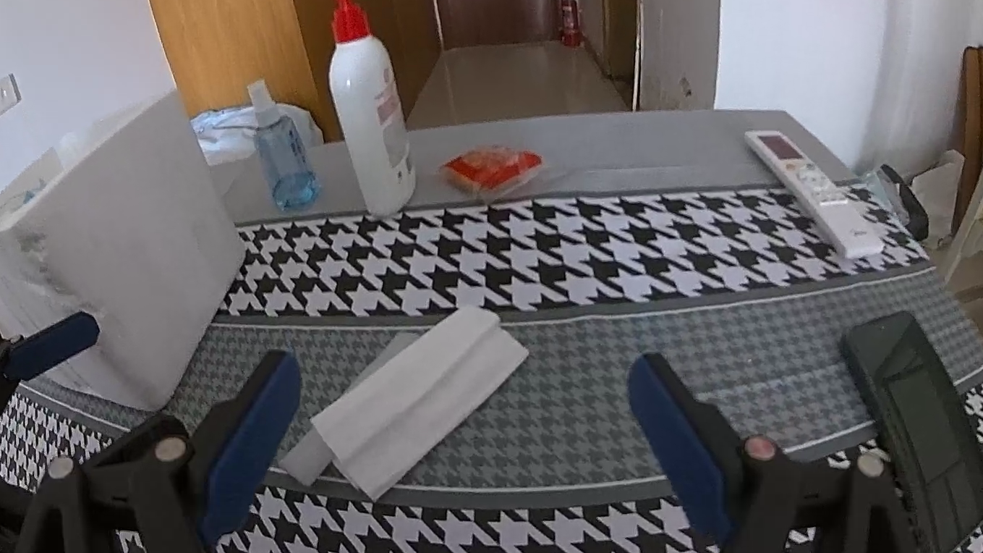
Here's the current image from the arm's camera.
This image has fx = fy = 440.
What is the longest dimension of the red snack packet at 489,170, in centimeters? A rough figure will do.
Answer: 9 centimeters
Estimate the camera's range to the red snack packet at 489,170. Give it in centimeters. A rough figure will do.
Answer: 37 centimeters
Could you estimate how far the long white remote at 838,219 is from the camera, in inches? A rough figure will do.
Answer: 10 inches
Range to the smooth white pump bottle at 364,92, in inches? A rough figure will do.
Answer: 12 inches
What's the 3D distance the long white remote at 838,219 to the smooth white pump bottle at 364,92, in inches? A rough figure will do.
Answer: 15 inches
